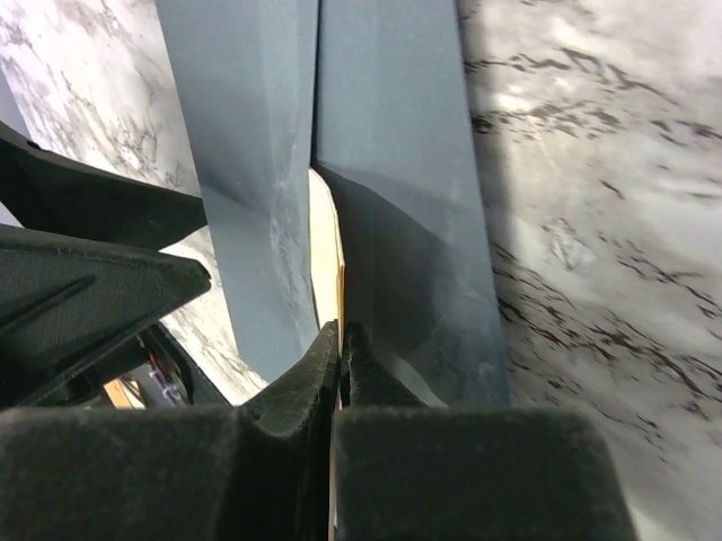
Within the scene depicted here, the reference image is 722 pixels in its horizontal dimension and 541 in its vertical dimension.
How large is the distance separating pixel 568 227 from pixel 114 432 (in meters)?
0.088

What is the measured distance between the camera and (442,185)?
10.9 cm

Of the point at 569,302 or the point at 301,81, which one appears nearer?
the point at 569,302

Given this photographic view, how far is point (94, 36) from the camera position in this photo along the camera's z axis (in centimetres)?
24.0

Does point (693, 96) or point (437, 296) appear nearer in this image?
point (693, 96)

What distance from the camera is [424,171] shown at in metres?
0.112

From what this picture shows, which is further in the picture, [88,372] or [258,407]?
[88,372]

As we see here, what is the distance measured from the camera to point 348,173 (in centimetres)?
13.3

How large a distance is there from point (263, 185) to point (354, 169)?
0.056 m

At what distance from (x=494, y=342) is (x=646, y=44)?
0.075m

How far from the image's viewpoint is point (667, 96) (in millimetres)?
71

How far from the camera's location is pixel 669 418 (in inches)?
3.70

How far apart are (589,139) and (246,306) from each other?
0.189 m

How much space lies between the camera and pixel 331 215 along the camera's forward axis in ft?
0.457

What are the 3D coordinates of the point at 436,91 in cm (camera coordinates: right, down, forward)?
(1.6, -4.1, 10.0)

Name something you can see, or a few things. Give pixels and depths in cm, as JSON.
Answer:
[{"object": "envelope", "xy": [395, 147], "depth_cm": 11.5}, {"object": "letter", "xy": [328, 248], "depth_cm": 14.6}]

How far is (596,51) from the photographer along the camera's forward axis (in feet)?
0.247

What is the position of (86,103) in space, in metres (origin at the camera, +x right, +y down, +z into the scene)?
(-0.193, -0.118, 0.303)
